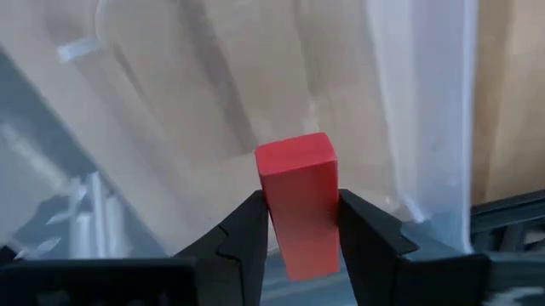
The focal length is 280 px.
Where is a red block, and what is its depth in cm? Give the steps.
Location: (297, 204)
Edge pixels: (270, 215), (338, 199)
Span in the image = √((338 - 270)² + (215 - 199)²) = 70 px
True span ≈ 2.4 cm
Distance from the camera = focal length × true span / span in the image = 280 × 2.4 / 70 = 9.6 cm
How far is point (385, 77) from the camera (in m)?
0.14
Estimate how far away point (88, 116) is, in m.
0.14
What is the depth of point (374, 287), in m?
0.07
